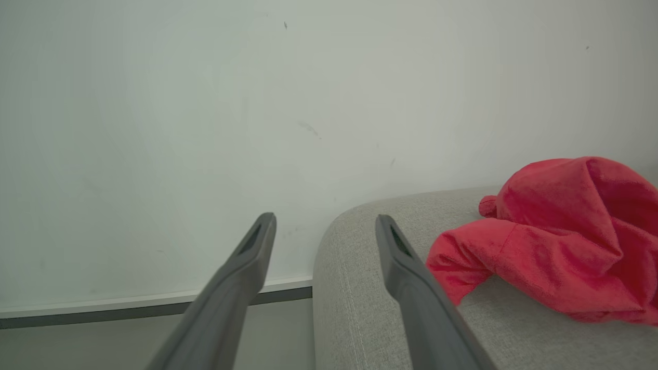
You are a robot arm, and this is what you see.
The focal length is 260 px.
> what is distance of the spot at pixel (252, 140) to the camera
Somewhere near 47 centimeters.
> how far away is the spot at pixel (252, 140) from the spot at pixel (319, 70)
roughly 17 centimeters
> what is distance of the spot at pixel (578, 104) to the camera
The spot at pixel (578, 104) sits about 50 centimeters away.
